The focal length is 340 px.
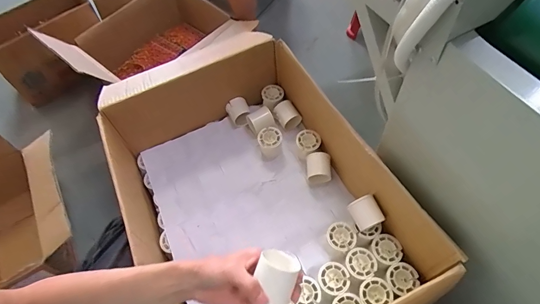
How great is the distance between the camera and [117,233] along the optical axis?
28.87 inches

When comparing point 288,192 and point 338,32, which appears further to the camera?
point 338,32

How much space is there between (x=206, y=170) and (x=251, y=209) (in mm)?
148

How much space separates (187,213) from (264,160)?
21.4 cm

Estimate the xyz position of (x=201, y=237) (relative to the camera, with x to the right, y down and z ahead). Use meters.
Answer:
(-0.141, 0.177, 0.713)

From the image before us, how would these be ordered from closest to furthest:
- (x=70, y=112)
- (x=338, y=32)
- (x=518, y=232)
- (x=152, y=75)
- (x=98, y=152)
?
1. (x=518, y=232)
2. (x=152, y=75)
3. (x=98, y=152)
4. (x=338, y=32)
5. (x=70, y=112)

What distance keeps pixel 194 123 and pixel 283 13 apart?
3.297ft

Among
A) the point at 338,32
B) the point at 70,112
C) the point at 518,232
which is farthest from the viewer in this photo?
the point at 70,112

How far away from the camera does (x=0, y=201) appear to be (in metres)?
1.019

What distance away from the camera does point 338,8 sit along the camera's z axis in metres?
1.494

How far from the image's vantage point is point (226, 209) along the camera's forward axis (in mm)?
738

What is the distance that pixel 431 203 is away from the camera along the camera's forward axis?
81.4cm

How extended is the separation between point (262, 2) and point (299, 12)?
0.206m

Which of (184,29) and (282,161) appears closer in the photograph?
(282,161)

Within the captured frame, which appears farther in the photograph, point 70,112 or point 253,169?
point 70,112

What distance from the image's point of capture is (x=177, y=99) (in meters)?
0.778

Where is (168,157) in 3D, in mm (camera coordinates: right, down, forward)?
(-242, 12, 819)

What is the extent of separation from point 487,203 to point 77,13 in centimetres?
139.7

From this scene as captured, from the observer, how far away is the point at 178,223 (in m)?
0.737

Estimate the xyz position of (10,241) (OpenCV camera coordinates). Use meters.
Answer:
(-0.801, 0.275, 1.069)

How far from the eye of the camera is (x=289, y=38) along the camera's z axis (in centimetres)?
165.4

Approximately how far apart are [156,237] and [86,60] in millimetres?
764

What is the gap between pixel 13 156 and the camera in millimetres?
980
